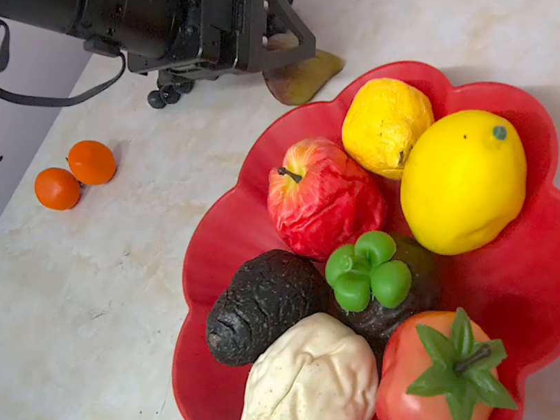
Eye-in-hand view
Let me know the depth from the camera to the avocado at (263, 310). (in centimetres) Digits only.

26.3

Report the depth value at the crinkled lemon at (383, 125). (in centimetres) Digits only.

26.9

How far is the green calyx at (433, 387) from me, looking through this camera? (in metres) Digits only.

0.176

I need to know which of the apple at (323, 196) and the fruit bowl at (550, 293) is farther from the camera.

apple

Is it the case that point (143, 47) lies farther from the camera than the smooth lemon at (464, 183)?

yes

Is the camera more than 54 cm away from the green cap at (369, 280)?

no

